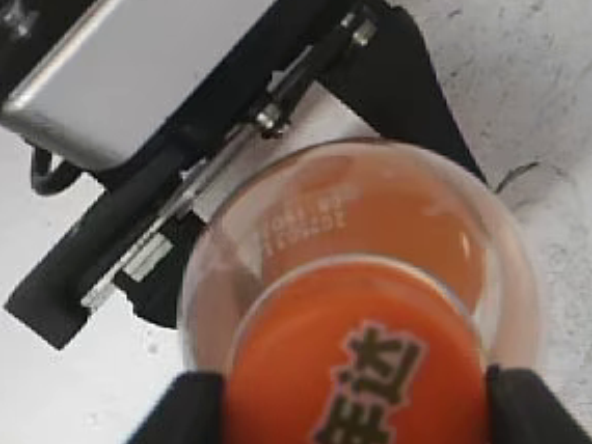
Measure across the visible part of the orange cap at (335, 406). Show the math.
Actual size ≈ 2.7 cm
Edge pixels: (225, 406), (485, 406)
Size in pixels = 485 - 225 = 260 px
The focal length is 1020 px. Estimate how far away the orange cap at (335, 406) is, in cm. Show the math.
Depth = focal length · actual size / size in pixels = 1020 · 2.7 / 260 = 10.6 cm
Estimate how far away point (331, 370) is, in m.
0.10
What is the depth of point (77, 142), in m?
0.17
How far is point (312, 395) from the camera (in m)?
0.10
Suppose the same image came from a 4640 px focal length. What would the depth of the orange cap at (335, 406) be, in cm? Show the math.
Depth = focal length · actual size / size in pixels = 4640 · 2.7 / 260 = 48.2 cm
